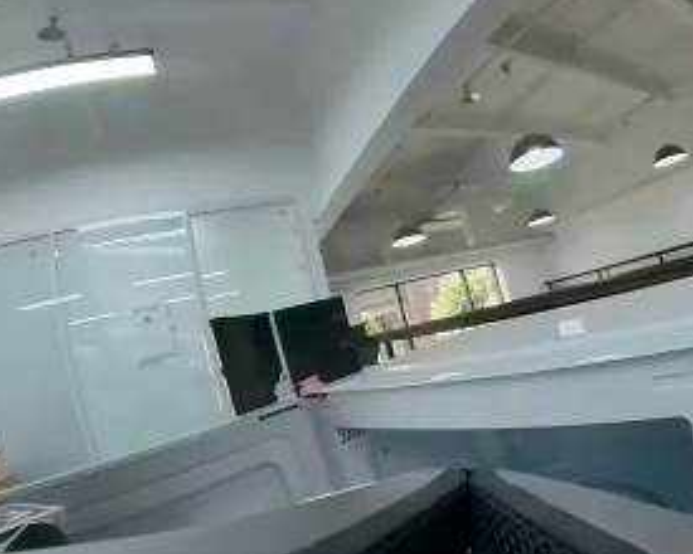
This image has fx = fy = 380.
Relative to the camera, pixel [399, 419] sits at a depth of 0.8ft.
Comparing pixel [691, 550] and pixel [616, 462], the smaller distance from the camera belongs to pixel [691, 550].
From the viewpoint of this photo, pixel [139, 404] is 9.8ft away.
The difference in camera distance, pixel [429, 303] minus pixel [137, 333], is 5.9ft.
